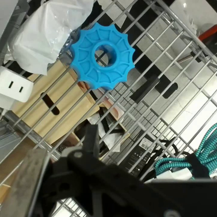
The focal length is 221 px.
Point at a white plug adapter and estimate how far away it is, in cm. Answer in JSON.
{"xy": [14, 85], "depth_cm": 26.2}
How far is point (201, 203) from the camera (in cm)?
8.5
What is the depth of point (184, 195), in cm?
8.9
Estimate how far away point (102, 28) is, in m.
0.273
